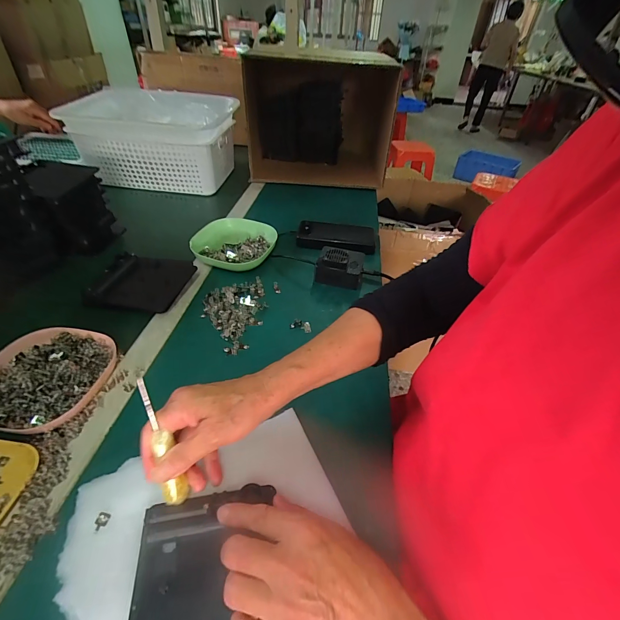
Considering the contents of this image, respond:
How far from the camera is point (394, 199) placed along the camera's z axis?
1338 mm

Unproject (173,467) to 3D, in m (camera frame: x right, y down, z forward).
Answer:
(-0.111, 0.128, 0.264)

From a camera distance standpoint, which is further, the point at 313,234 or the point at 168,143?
the point at 168,143

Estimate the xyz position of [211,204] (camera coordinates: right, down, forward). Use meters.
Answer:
(-0.257, -0.275, 0.848)

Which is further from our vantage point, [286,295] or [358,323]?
[286,295]

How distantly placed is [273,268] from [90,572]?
1.436 ft

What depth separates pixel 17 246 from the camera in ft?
1.59

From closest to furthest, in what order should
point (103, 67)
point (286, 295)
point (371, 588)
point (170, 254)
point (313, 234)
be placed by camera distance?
point (371, 588)
point (286, 295)
point (313, 234)
point (170, 254)
point (103, 67)

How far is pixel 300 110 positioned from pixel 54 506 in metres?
1.00

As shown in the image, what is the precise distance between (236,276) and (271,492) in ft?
1.17

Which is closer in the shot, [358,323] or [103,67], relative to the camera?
[358,323]

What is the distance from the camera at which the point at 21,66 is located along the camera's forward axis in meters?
1.76

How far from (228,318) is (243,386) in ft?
0.69

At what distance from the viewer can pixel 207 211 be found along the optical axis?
0.85 m

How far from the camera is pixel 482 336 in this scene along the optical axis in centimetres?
24.0

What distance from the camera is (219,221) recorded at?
24.84 inches

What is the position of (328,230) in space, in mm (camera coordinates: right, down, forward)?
(37, -157, 645)

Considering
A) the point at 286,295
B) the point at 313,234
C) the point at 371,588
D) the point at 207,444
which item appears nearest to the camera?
the point at 371,588

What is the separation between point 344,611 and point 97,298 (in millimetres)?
471

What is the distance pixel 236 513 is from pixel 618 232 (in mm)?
317

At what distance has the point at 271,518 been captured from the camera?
24.5 centimetres

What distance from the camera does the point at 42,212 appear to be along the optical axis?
0.52 m

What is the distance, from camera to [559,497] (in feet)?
0.56
